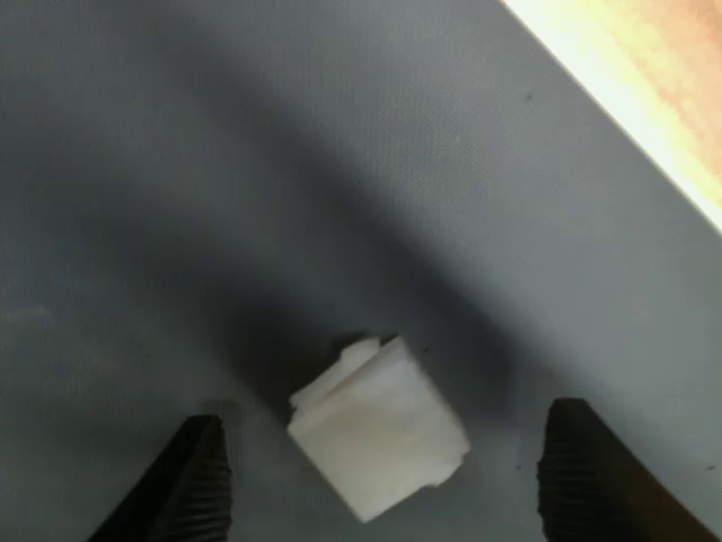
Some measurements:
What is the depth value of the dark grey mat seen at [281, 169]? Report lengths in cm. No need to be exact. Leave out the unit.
12
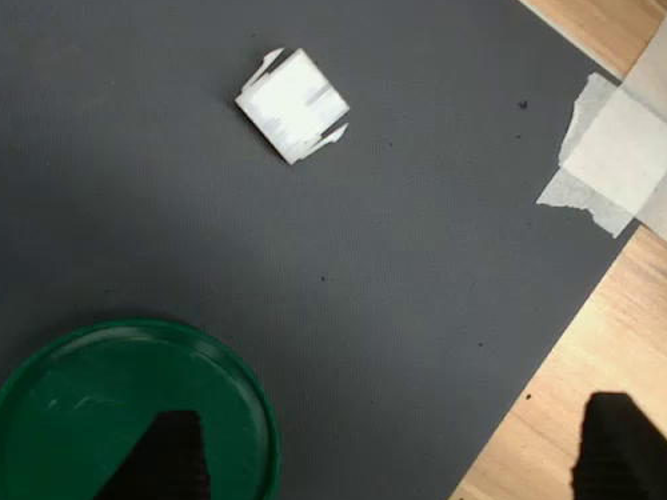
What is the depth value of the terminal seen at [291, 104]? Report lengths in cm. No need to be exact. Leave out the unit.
24
